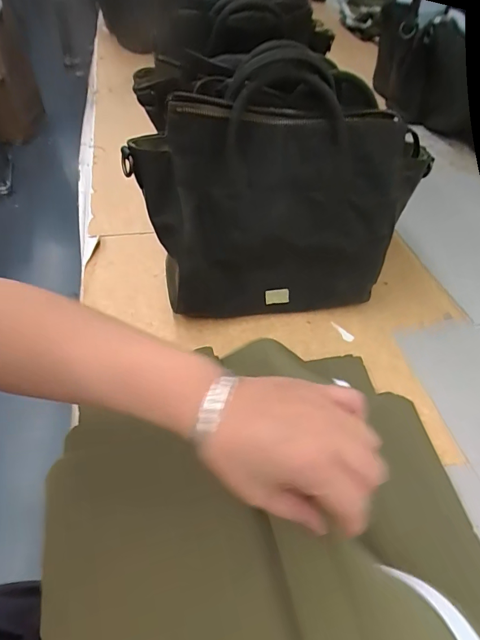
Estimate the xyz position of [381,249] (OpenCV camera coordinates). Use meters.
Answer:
(0.152, -0.076, 0.440)

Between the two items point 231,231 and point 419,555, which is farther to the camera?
point 231,231

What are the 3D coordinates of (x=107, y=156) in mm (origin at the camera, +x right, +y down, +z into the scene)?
(-227, -279, 698)

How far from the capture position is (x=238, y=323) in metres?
0.469

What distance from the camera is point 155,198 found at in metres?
0.400

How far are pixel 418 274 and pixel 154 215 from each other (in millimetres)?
339

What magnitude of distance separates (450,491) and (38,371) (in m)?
0.334

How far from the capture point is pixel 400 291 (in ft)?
1.679

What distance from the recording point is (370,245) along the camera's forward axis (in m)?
0.436

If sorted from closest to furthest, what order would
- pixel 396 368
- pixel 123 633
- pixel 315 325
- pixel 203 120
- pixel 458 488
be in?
pixel 123 633, pixel 458 488, pixel 203 120, pixel 396 368, pixel 315 325

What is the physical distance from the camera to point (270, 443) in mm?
224

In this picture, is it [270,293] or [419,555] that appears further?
[270,293]

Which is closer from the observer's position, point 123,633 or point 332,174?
point 123,633

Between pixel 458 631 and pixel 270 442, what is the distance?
161mm

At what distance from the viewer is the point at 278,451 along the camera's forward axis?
0.729ft

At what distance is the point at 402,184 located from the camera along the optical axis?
0.403 m

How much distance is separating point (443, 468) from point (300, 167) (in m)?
0.311

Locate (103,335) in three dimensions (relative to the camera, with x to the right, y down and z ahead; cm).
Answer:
(-8.6, 1.0, 25.6)

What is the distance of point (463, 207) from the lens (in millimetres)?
729

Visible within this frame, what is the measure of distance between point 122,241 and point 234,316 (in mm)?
209

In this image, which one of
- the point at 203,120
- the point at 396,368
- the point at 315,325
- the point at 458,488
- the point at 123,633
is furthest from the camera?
the point at 315,325

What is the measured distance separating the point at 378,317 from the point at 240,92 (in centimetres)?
28.3

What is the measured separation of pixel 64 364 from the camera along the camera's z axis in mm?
255
